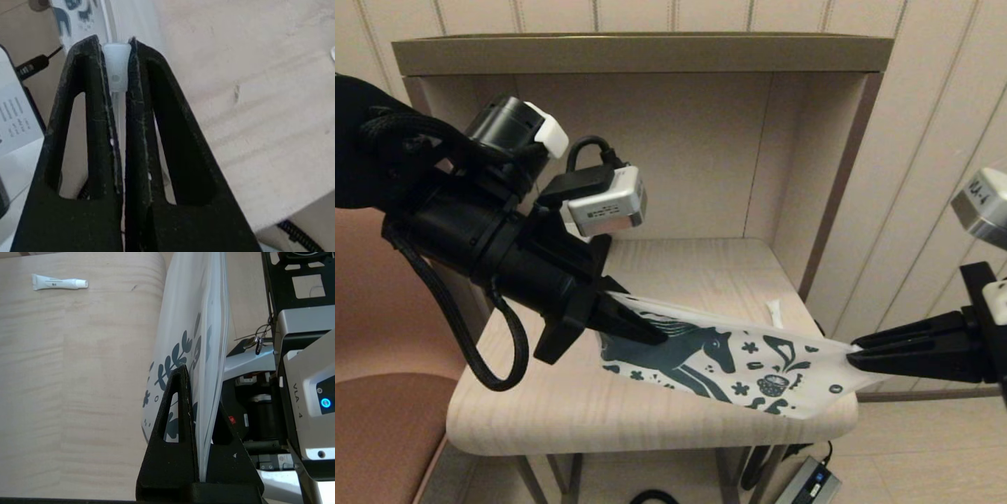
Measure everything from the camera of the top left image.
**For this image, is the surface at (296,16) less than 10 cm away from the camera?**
No.

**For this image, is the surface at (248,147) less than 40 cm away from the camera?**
Yes.

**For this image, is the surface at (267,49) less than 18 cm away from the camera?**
No.

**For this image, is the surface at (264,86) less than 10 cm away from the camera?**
No.

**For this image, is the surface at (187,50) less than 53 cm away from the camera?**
Yes.

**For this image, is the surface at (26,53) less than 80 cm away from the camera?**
No.

